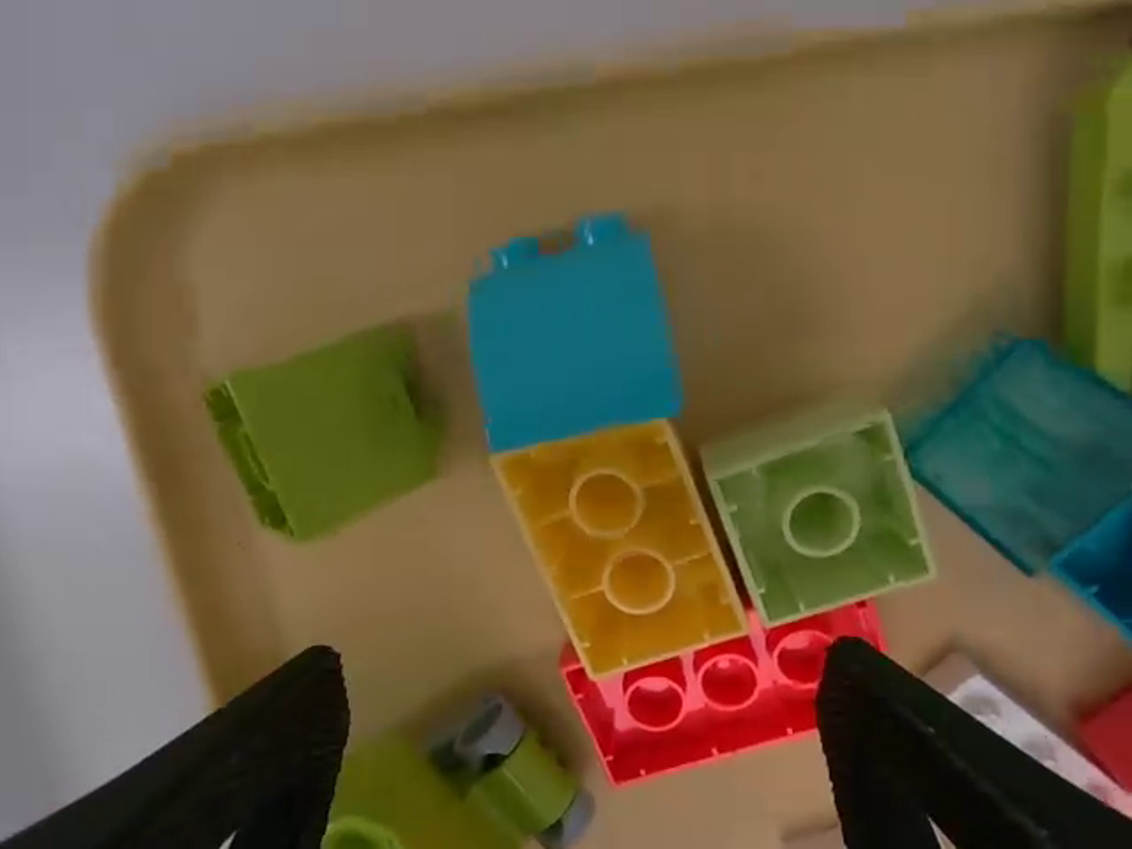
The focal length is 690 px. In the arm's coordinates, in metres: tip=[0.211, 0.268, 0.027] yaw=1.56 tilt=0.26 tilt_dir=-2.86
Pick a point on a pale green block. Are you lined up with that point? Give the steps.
Pale green block: at (773, 490)
Spot straight below the gripper: (599, 567)
Offset right in the image ≈ 0.032 m
Offset up in the image ≈ 0.015 m
Image right, in the arm's axes = (cos(yaw), sin(yaw)) = (cos(1.56), sin(1.56)) = (0.011, 1.000)
Image up, in the arm's axes = (-sin(yaw), cos(yaw)) = (-1.000, 0.011)
Move = offset right · image right + offset up · image up = 0.032 · (0.011, 1.000) + 0.015 · (-1.000, 0.011) = (-0.015, 0.032) m
Goal = tip + move = (0.211, 0.268) + (-0.015, 0.032) = (0.196, 0.300) m
Length of the move = √((-0.015)² + 0.032²) = 0.035 m
Lined up (within 0.02 m)? 0.035 ≥ 0.02, so no
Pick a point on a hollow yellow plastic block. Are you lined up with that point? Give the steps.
Hollow yellow plastic block: at (600, 501)
Spot straight below the gripper: (599, 567)
Offset right in the image ≈ 0.000 m
Offset up in the image ≈ 0.013 m
Image right, in the arm's axes = (cos(yaw), sin(yaw)) = (cos(1.56), sin(1.56)) = (0.011, 1.000)
Image up, in the arm's axes = (-sin(yaw), cos(yaw)) = (-1.000, 0.011)
Move = offset right · image right + offset up · image up = 0.000 · (0.011, 1.000) + 0.013 · (-1.000, 0.011) = (-0.013, 0.000) m
Goal = tip + move = (0.211, 0.268) + (-0.013, 0.000) = (0.198, 0.268) m
Length of the move = √((-0.013)² + 0.000²) = 0.013 m
Lined up (within 0.02 m)? 0.013 < 0.02, so yes
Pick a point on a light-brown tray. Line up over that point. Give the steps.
Light-brown tray: at (356, 158)
Spot straight below the gripper: (599, 567)
Offset right in the image ≈ -0.052 m
Offset up in the image ≈ 0.078 m
Image right, in the arm's axes = (cos(yaw), sin(yaw)) = (cos(1.56), sin(1.56)) = (0.011, 1.000)
Image up, in the arm's axes = (-sin(yaw), cos(yaw)) = (-1.000, 0.011)
Move = offset right · image right + offset up · image up = -0.052 · (0.011, 1.000) + 0.078 · (-1.000, 0.011) = (-0.079, -0.051) m
Goal = tip + move = (0.211, 0.268) + (-0.079, -0.051) = (0.132, 0.217) m
Length of the move = √((-0.079)² + (-0.051)²) = 0.094 m
Lined up already (within 0.02 m)? 0.094 ≥ 0.02, so no
